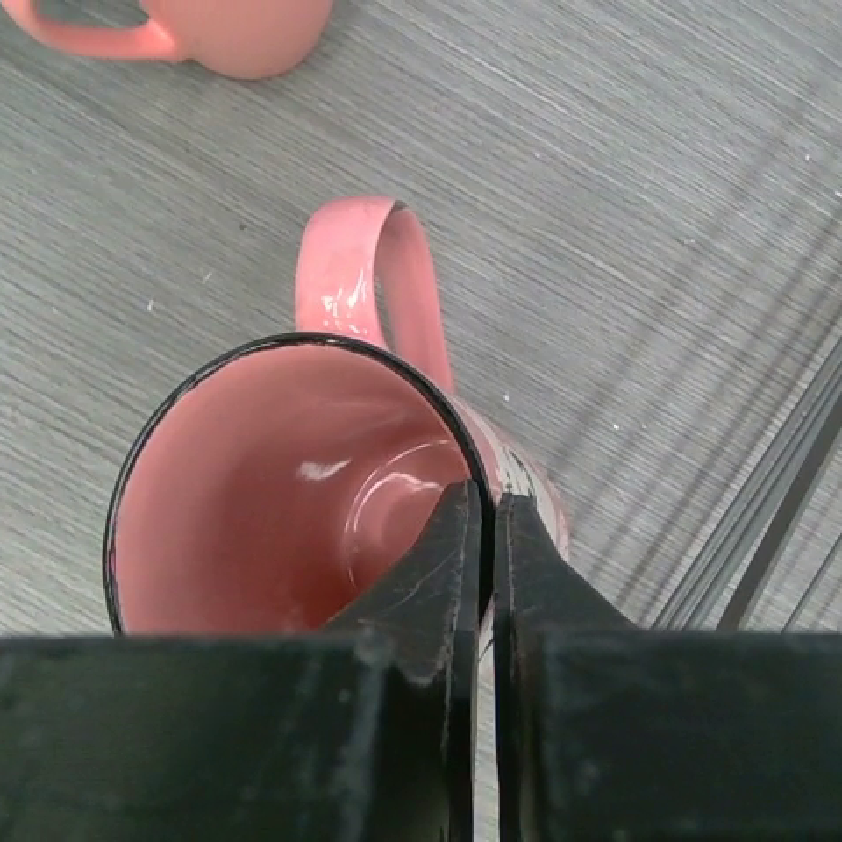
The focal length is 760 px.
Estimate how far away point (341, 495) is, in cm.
20.0
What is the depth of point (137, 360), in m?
0.275
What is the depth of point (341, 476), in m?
0.198
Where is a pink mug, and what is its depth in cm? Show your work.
Pixel: (255, 42)
Edges: (35, 40), (318, 40)
Size in pixels = 318 - 35 = 283 px
True size: about 9.9 cm
Depth = focal length * true size / size in pixels = 760 * 9.9 / 283 = 26.6 cm
